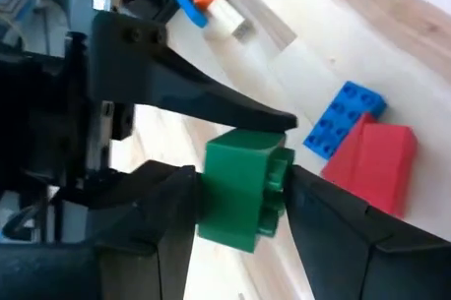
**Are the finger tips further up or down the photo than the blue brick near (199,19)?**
Down

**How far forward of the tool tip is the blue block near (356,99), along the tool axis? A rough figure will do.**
About 14 centimeters

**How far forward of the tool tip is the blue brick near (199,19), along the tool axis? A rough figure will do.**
About 35 centimeters

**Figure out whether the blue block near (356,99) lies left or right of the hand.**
Right

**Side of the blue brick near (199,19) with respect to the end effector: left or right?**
Left

